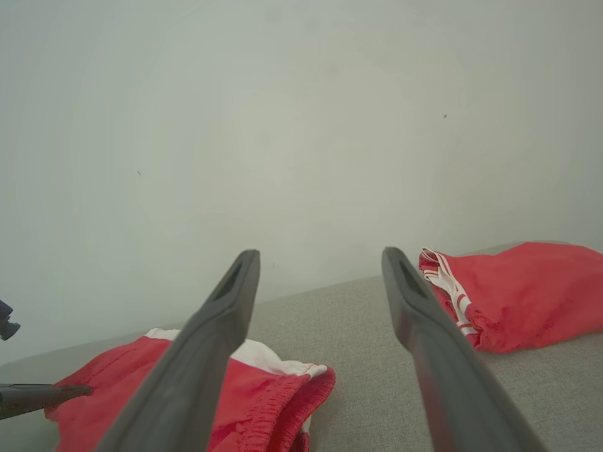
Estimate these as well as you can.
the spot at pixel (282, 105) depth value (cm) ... 56.7
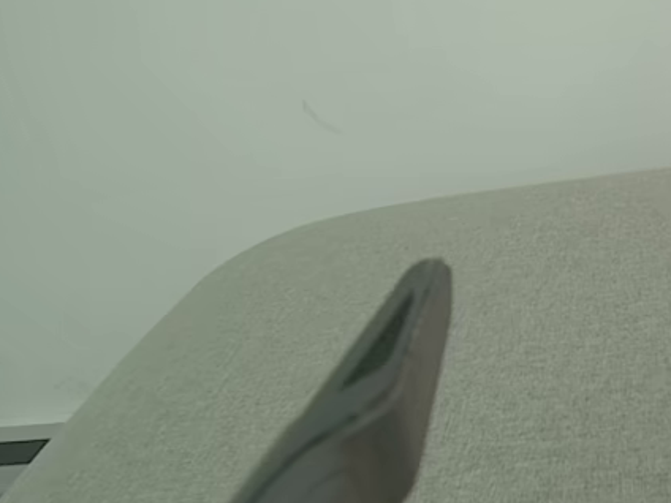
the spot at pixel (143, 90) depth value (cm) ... 77.1
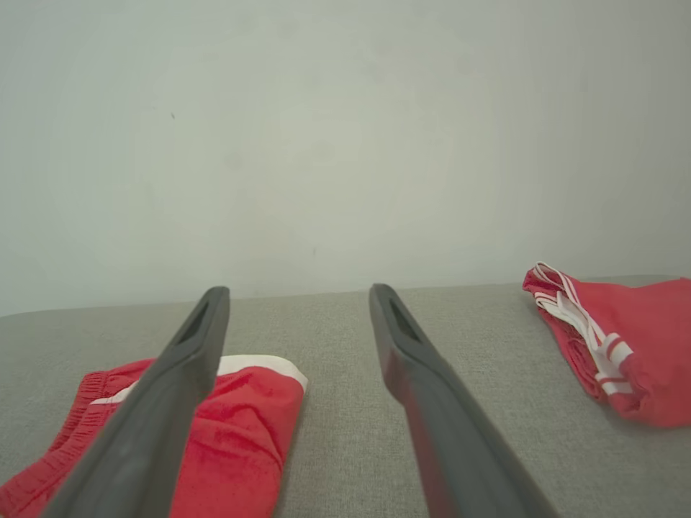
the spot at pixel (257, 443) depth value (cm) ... 19.1
